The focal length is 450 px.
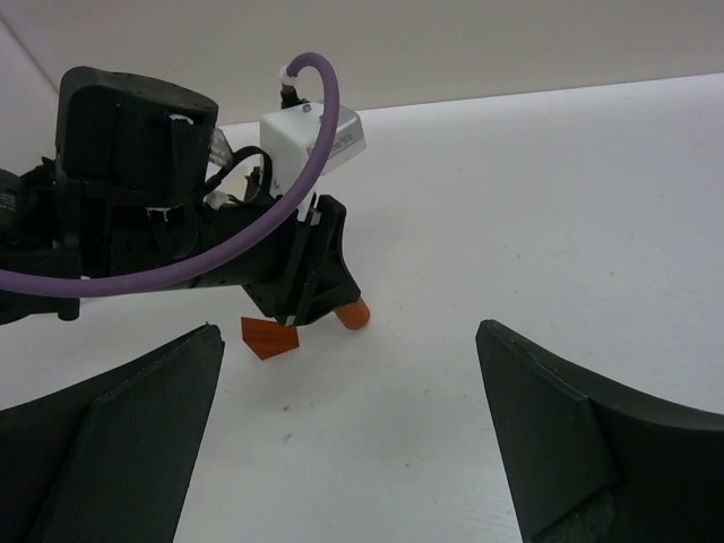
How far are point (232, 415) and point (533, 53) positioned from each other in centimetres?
56.5

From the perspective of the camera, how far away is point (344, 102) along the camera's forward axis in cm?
69.9

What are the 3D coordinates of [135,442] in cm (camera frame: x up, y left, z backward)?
(-3.6, 4.8, -9.4)

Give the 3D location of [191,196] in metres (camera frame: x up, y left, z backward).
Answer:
(0.043, 0.094, -0.242)

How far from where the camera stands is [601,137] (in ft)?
1.715

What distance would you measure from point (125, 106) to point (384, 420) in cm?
29.2

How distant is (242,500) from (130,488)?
308 millimetres

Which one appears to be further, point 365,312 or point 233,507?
point 365,312

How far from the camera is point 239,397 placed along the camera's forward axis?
0.426 metres

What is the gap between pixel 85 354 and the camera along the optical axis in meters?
0.519

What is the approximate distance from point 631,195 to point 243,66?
57.5cm

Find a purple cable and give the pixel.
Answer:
(171,266)

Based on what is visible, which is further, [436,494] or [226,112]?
[226,112]

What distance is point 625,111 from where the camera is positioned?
54.1 cm

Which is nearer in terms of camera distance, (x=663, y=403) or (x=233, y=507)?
(x=663, y=403)

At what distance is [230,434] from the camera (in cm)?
40.3

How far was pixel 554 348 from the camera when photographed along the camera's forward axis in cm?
37.5

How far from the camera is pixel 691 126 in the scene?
0.497m
